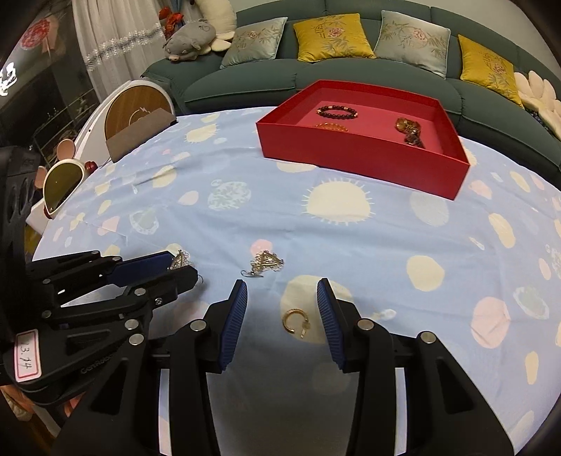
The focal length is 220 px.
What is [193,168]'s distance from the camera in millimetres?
288

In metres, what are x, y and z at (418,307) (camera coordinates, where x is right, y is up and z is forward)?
(0.098, -0.057, 0.124)

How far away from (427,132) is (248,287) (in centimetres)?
35.8

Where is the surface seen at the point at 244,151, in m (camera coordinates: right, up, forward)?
(-0.051, 0.107, 0.288)

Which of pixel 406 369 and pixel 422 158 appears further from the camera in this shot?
pixel 422 158

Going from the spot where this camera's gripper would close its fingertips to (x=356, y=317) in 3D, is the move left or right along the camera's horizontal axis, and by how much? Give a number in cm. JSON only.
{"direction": "right", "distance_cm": 3.2}

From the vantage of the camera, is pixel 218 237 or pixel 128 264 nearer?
pixel 128 264

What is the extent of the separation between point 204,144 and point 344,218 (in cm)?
27.1

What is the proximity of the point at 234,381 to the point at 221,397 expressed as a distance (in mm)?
17

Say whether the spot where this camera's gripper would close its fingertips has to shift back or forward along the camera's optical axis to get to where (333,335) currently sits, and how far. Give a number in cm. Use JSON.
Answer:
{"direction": "back", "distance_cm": 4.4}

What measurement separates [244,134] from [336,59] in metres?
0.875

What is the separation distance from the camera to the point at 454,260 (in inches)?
5.43

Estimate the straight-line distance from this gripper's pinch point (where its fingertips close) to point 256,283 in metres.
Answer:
0.037

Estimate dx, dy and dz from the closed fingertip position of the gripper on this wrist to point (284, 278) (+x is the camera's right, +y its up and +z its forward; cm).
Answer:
(0.2, -0.2, 3.0)

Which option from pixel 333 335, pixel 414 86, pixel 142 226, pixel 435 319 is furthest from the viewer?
pixel 414 86

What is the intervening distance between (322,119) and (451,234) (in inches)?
10.58

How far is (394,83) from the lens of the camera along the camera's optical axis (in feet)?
1.980

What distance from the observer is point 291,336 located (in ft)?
0.427

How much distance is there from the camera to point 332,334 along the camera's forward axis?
8.6cm

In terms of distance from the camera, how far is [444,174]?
163 millimetres

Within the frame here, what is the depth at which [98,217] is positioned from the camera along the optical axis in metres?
0.264

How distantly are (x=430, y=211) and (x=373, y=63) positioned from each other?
947 mm

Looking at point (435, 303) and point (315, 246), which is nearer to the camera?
point (435, 303)

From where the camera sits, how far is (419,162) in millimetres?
172

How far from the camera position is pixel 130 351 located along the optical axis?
0.181 feet

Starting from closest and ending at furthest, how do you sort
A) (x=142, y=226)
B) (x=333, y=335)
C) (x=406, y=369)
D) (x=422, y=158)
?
(x=406, y=369), (x=333, y=335), (x=422, y=158), (x=142, y=226)

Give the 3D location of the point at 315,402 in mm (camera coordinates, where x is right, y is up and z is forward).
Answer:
(21, -107, 99)
